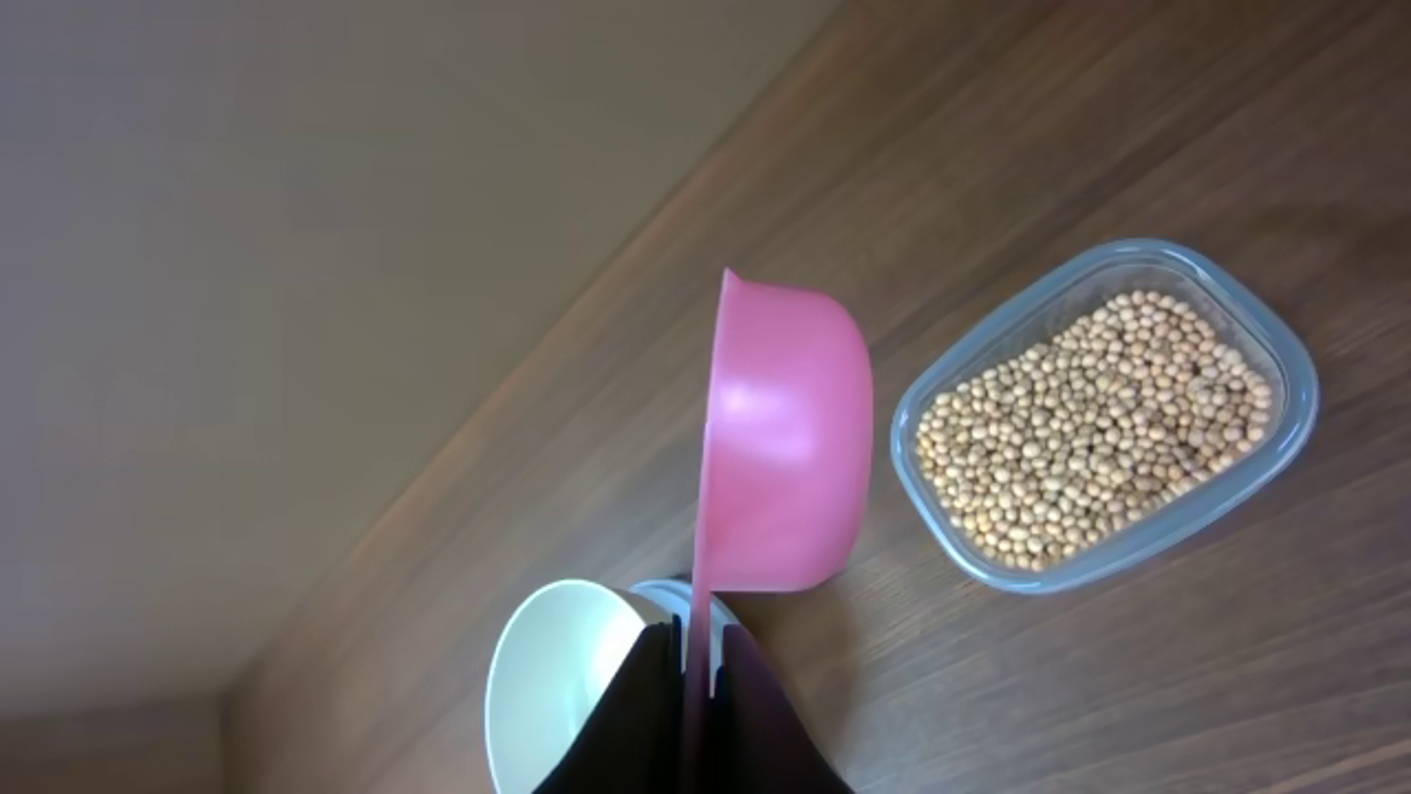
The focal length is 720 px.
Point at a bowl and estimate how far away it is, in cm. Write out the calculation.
Location: (1125, 265)
Edges: (1021, 294), (1183, 537)
Apparent size = sqrt((1183 - 1021)^2 + (537 - 294)^2) = 292 px
Actual size: about 12.1 cm
Depth = focal length * actual size / apparent size = 720 * 12.1 / 292 = 29.8 cm
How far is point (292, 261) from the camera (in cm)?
49.7
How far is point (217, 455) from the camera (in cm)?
61.7
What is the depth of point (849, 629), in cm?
43.2
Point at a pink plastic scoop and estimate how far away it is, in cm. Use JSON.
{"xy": [785, 466], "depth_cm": 9.5}
